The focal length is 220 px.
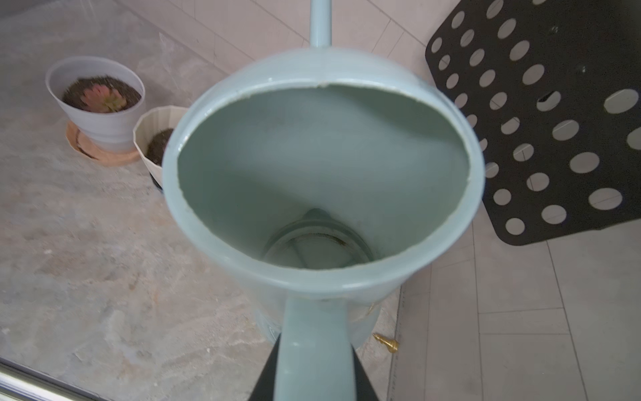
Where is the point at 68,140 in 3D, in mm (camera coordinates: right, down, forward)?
(-482, -136, 446)

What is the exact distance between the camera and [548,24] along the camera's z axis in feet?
0.957

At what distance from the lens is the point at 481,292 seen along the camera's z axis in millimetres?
477

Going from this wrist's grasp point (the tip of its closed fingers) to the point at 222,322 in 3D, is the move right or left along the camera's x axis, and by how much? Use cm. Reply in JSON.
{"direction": "left", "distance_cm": 16.8}

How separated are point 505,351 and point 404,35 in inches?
23.88

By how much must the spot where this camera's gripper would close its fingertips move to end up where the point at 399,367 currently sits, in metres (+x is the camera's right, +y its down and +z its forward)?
(0.224, 0.312, 0.469)

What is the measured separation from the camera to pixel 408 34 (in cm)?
48.3

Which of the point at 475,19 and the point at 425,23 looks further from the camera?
the point at 425,23

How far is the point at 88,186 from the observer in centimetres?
43.6

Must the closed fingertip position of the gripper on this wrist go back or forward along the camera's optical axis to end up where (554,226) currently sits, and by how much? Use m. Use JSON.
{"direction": "forward", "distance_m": 0.185}

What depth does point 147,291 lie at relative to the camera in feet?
1.327

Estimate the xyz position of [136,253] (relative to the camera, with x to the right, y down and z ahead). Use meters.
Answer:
(-0.327, 0.071, 0.421)

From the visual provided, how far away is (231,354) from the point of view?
0.413 meters

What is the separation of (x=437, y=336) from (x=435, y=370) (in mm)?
65

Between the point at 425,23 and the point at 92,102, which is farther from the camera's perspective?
the point at 425,23

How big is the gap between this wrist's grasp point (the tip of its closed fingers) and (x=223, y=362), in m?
0.400

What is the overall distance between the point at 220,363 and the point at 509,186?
539 millimetres

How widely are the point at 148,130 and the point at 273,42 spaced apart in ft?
1.214

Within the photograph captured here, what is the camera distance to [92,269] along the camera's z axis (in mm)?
388

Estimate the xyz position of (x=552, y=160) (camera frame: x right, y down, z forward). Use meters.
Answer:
(0.306, -0.062, 0.284)

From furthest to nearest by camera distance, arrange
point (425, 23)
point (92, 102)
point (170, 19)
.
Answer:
point (170, 19) > point (425, 23) > point (92, 102)

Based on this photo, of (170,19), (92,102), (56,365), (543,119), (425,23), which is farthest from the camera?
(170,19)

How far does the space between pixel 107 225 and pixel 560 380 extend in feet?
2.523

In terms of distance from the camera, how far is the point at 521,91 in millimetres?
315

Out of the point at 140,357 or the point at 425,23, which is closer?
the point at 140,357

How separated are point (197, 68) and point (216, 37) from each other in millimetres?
107

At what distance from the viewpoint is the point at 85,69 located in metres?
0.413
